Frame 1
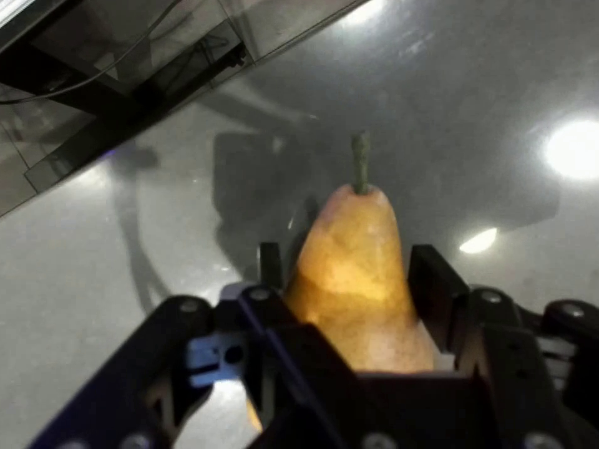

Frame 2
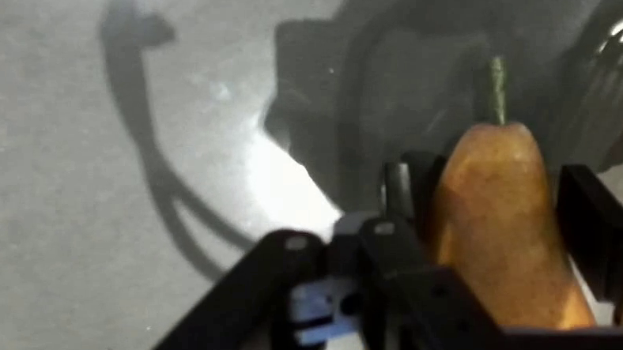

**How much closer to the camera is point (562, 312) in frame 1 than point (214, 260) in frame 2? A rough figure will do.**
7 cm

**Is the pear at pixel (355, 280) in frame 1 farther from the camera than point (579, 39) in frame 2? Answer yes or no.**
no

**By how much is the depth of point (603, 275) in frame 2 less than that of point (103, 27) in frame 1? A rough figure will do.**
95 cm

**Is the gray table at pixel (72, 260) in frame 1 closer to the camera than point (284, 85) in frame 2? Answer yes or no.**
no

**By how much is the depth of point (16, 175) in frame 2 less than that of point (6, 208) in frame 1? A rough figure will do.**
94 cm

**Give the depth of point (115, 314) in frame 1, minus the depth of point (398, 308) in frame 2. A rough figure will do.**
11 cm

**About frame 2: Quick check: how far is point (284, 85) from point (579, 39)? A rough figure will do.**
approx. 9 cm

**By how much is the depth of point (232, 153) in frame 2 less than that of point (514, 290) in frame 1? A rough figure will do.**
3 cm

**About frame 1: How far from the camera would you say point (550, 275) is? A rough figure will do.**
approx. 21 cm

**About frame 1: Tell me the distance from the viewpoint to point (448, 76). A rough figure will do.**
approx. 20 cm

